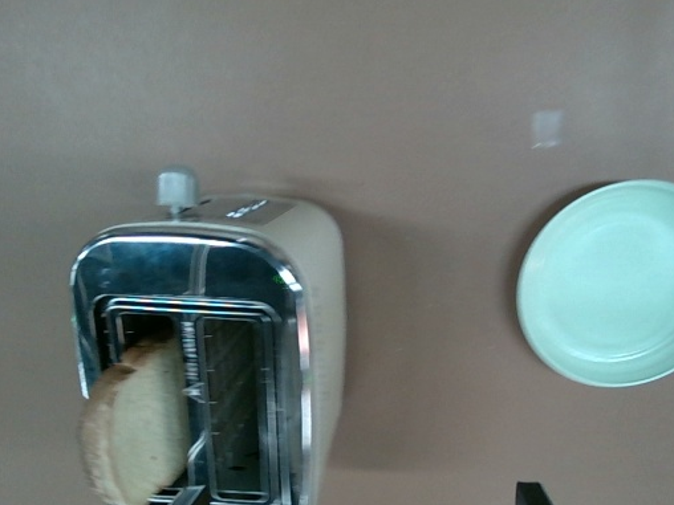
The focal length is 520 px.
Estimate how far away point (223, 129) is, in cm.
46.0
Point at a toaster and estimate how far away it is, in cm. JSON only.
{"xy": [234, 275], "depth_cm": 31.1}
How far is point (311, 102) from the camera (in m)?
0.45
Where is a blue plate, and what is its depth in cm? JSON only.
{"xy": [629, 279], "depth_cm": 48.8}
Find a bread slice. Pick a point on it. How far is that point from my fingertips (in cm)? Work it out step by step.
Where the fingertips would meet: at (367, 495), depth ≈ 16.4 cm
Bread slice: at (134, 422), depth ≈ 32.1 cm
Forward = object depth − fingertip depth = 32.1 − 16.4 = 15.7 cm
Right of the fingertips ≈ -15.6 cm
Down from the fingertips ≈ 1.4 cm
Straight-line distance = √(forward² + right² + down²) = √(15.7² + (-15.6)² + 1.4²) = 22.2 cm
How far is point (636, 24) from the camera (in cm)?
42.7
